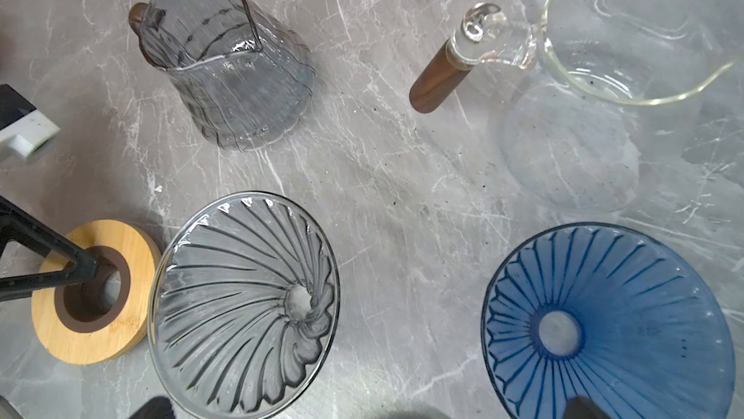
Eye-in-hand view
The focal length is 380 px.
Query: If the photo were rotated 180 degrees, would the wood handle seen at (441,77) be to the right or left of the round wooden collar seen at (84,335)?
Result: left
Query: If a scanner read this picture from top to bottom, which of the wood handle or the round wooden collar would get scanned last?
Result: the round wooden collar
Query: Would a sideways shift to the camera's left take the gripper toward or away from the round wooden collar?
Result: toward
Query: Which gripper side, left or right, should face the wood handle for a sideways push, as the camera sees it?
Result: right
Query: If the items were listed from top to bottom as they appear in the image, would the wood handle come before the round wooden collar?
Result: yes
